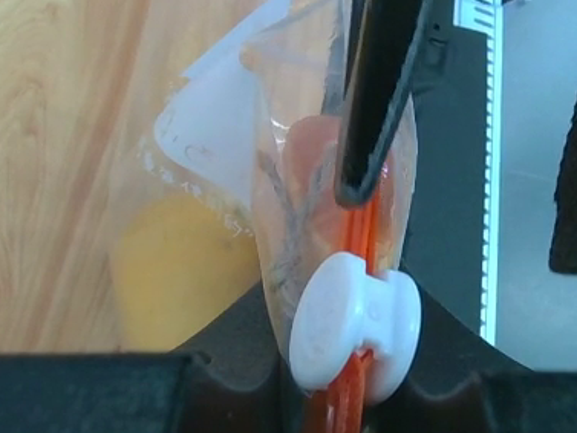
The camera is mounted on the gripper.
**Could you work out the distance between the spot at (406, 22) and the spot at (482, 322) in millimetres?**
343

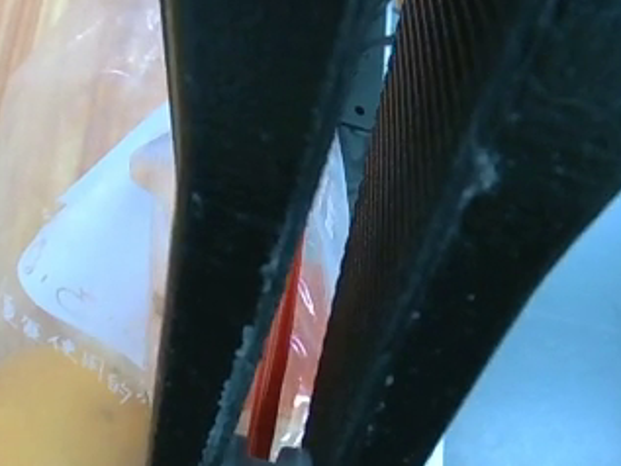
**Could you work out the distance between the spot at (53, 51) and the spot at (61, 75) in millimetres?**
13

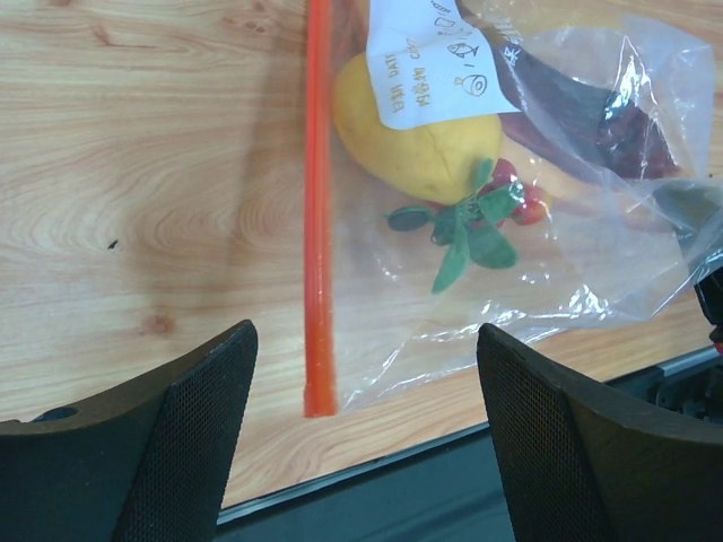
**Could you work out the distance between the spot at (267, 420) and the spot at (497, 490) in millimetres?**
204

